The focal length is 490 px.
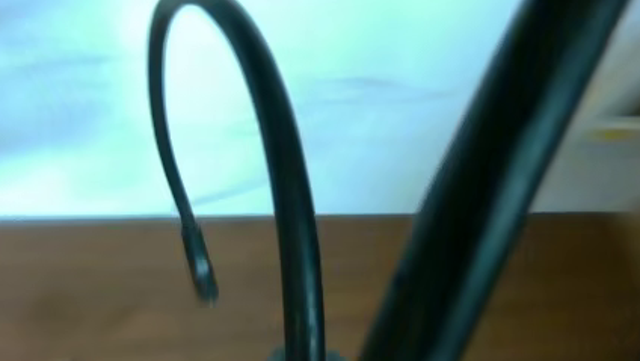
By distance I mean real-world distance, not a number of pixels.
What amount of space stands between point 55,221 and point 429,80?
0.322m

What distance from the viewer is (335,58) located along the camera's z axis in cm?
28.7

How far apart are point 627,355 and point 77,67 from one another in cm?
54.3

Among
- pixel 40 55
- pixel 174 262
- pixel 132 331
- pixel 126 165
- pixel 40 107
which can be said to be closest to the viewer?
pixel 40 55

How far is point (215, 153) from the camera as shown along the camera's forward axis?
356 millimetres

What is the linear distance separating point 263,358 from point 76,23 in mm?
282

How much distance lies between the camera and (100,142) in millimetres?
326

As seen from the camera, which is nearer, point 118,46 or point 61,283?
point 118,46

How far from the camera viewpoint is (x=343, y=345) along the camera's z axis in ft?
1.369

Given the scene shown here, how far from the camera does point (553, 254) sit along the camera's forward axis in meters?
0.524

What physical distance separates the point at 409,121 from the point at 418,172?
8.4cm

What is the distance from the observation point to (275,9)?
25.0 centimetres

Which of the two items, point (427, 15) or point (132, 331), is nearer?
point (427, 15)

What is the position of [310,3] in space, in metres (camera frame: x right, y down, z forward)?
(-0.005, -0.089, 0.250)

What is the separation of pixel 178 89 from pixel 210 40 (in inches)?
1.76

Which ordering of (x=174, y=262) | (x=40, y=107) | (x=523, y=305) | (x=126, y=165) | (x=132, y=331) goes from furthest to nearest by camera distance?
(x=523, y=305) → (x=174, y=262) → (x=132, y=331) → (x=126, y=165) → (x=40, y=107)

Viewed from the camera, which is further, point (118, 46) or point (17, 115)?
point (17, 115)

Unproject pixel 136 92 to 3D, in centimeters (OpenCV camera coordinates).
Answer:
(-10.9, -5.2, 28.9)

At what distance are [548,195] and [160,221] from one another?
384 millimetres

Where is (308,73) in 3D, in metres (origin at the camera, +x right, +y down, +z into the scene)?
(-0.007, -0.064, 0.295)

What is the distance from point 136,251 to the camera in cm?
41.2

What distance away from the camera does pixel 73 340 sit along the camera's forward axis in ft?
1.199

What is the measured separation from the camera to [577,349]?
18.64 inches
